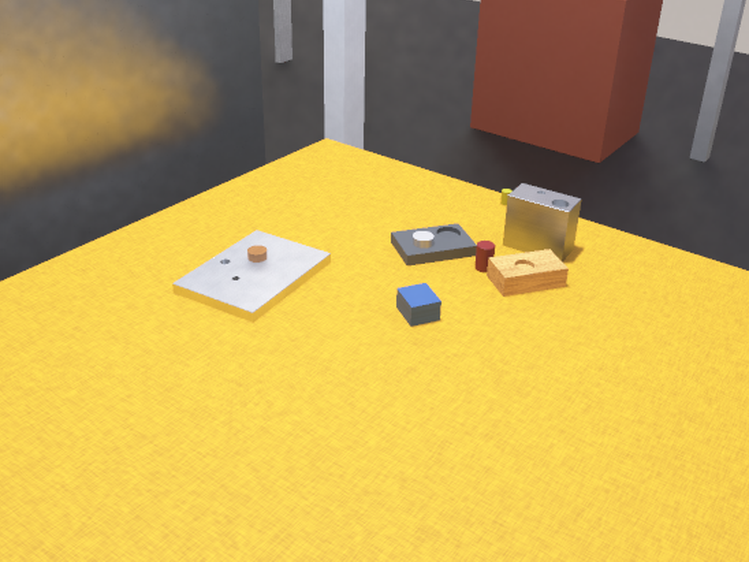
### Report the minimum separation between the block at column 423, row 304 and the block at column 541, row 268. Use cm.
9.3 cm

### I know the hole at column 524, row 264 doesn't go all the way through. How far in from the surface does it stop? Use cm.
0.6 cm

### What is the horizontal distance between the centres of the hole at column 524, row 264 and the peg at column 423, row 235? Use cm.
13.9 cm

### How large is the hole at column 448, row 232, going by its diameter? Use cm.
3.2 cm

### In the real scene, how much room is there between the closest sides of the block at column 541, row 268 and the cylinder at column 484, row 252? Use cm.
0.7 cm

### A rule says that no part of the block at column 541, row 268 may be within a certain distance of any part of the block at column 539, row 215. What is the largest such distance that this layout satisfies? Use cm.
1.9 cm

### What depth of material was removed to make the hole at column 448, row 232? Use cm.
0.7 cm

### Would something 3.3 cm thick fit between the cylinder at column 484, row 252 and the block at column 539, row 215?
yes

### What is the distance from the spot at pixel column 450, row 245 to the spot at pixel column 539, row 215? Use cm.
12.0 cm

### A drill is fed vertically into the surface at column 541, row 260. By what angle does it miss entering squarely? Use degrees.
1°

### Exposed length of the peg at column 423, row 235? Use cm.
1.1 cm

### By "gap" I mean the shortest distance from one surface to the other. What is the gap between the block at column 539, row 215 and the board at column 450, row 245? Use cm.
4.5 cm

